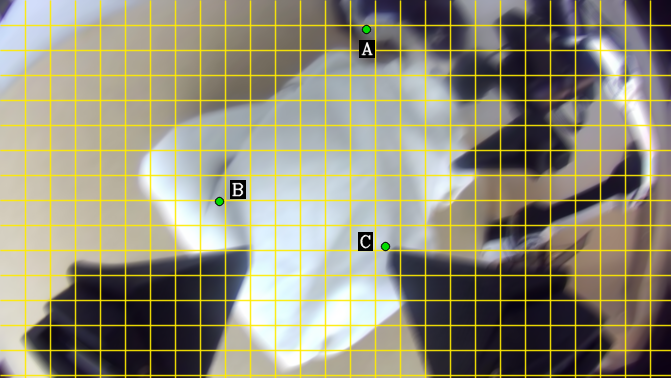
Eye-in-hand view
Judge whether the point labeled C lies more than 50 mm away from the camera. Yes
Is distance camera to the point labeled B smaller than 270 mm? Yes
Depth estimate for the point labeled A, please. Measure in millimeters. ~338 mm
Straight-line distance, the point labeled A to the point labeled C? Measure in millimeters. ~384 mm
